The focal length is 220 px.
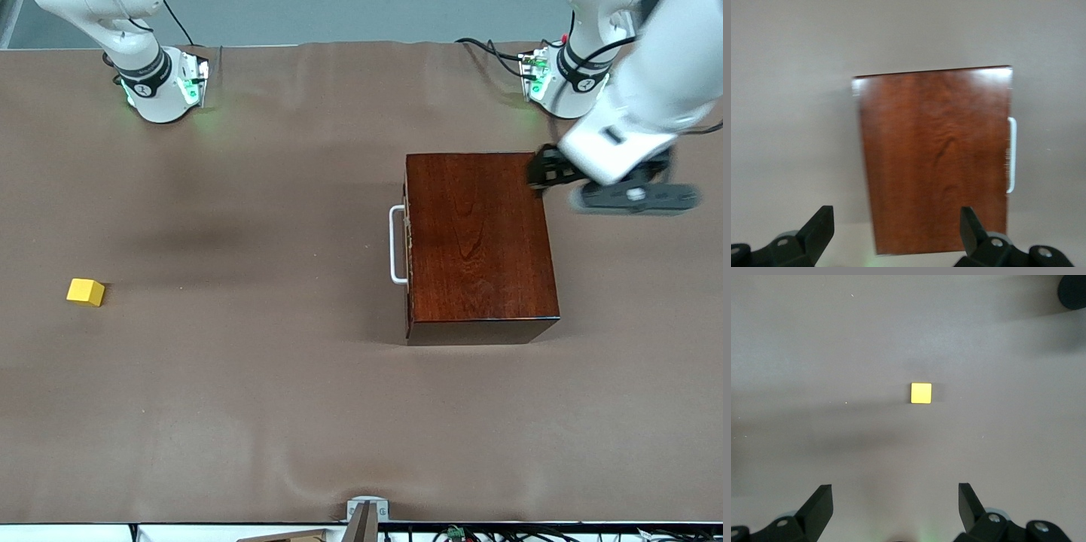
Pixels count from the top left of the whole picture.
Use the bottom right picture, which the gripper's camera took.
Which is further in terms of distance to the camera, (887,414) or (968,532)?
(887,414)

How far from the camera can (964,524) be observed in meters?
0.149

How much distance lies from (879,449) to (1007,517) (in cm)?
44.5

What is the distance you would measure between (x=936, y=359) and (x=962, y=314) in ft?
0.423

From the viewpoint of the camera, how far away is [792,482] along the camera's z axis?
0.642 m

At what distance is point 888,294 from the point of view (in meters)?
0.539

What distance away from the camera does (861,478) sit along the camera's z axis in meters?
0.636

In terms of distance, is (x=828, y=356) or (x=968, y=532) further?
(x=828, y=356)

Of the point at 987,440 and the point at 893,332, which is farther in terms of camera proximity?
the point at 987,440

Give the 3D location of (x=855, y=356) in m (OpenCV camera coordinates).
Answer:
(-0.144, -0.139, 0.570)

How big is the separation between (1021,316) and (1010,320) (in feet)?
0.097

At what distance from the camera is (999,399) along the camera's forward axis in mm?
586

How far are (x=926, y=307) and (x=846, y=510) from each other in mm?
630

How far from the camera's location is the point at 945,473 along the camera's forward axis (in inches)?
24.79

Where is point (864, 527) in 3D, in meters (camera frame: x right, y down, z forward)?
(-0.142, 0.369, 0.668)

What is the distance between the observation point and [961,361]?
56.8 centimetres

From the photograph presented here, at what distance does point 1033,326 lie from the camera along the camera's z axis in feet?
1.801

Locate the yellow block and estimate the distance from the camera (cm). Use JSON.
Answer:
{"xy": [920, 393], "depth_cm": 53.8}
